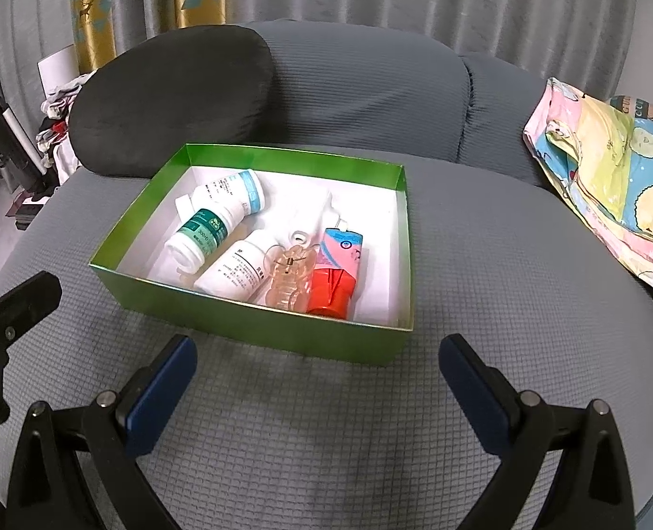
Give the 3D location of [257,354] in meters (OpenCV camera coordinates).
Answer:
(-0.059, 0.077, 0.237)

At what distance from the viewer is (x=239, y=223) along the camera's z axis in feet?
0.926

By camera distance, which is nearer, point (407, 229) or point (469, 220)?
point (407, 229)

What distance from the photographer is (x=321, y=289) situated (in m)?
0.235

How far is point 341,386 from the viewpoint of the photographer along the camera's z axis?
0.737 feet

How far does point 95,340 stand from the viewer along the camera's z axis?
22.0cm

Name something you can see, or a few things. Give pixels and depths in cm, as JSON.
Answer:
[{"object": "green box", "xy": [243, 318], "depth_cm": 20.4}, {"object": "grey cushion", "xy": [320, 417], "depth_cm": 20.7}]

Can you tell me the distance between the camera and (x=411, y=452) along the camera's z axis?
7.43 inches

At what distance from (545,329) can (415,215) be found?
0.222m

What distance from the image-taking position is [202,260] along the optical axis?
0.240 m

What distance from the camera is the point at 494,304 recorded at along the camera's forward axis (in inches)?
11.13

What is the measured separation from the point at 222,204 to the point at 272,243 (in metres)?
0.062

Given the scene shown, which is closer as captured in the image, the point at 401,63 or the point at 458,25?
the point at 401,63

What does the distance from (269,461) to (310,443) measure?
35mm

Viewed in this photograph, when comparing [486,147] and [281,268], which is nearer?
[281,268]

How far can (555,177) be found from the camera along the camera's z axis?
1.415 ft

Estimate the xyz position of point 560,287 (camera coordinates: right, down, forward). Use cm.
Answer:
(32.1, 3.5, 30.3)

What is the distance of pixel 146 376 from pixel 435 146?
22.44 inches
